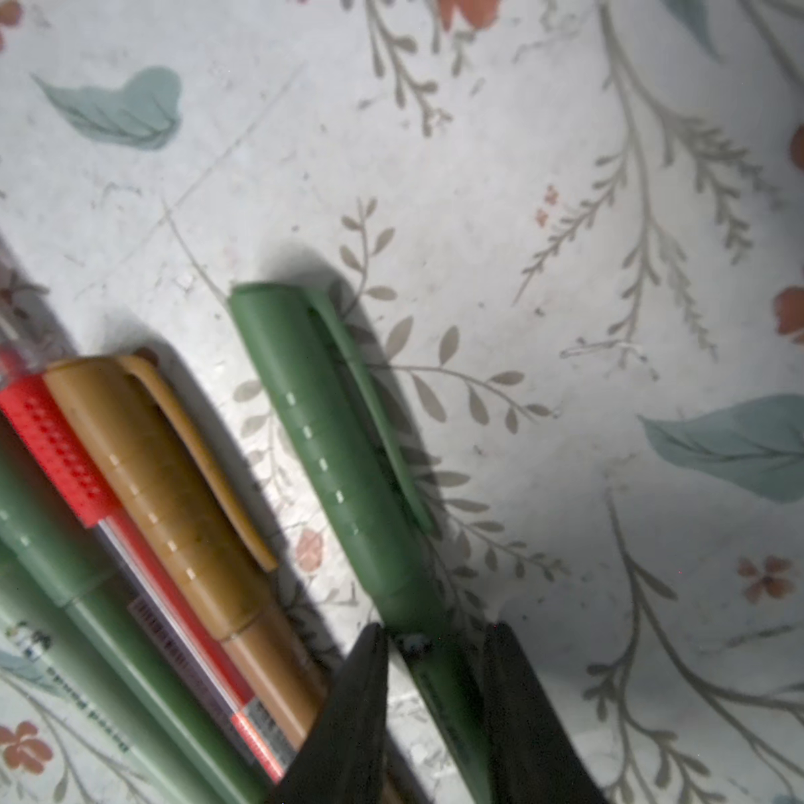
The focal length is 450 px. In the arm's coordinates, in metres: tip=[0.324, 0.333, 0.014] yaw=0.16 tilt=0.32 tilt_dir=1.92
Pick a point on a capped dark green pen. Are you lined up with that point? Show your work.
Capped dark green pen: at (334, 447)
Spot straight below the gripper: (444, 651)
Error right in the picture ~ -0.019 m
Error up in the picture ~ 0.044 m
Picture right, in the arm's axes = (cos(yaw), sin(yaw)) = (cos(0.16), sin(0.16)) = (0.987, 0.159)
Picture up, in the arm's axes = (-sin(yaw), cos(yaw)) = (-0.159, 0.987)
Move = error right * picture right + error up * picture up = -0.019 * (0.987, 0.159) + 0.044 * (-0.159, 0.987) = (-0.026, 0.040) m
Goal = tip + move = (0.324, 0.333) + (-0.026, 0.040) = (0.298, 0.373) m
Distance to move = sqrt((-0.026)**2 + 0.040**2) = 0.048 m
Lined up (within 0.02 m)? 0.048 >= 0.02, so no
